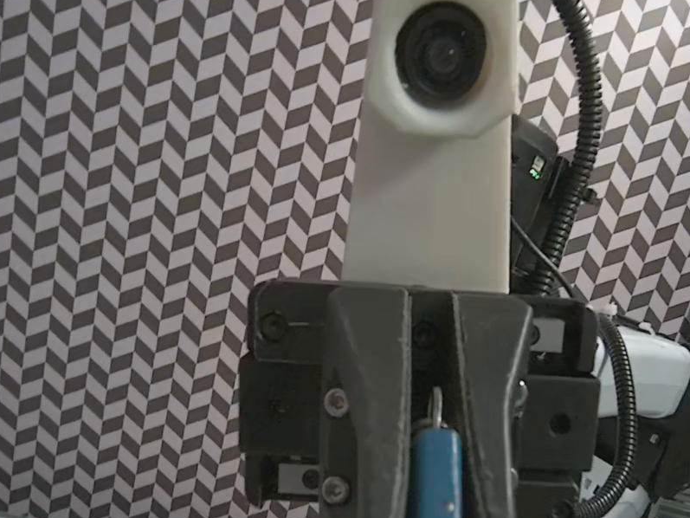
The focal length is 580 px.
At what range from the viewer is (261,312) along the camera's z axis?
0.503ft

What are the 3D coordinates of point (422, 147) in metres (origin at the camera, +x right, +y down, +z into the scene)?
(0.021, -0.025, 0.151)

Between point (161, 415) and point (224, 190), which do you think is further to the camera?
point (161, 415)

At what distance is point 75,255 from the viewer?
0.72 m

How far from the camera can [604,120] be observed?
0.65m

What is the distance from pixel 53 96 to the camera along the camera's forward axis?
0.69 meters

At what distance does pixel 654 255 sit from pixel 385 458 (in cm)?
67.1

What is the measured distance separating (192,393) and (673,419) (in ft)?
1.80

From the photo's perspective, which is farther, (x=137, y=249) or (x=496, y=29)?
(x=137, y=249)

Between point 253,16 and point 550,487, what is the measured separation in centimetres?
60.8

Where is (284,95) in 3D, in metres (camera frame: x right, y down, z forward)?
(-0.059, -0.160, 0.674)

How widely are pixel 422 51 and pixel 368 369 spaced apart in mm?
67

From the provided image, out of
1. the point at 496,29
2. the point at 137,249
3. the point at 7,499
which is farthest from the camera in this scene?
the point at 7,499

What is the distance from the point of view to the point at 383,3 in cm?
13.5

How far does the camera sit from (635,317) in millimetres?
672

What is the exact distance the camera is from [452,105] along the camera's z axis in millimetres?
136

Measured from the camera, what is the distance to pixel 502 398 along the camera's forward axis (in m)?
0.11
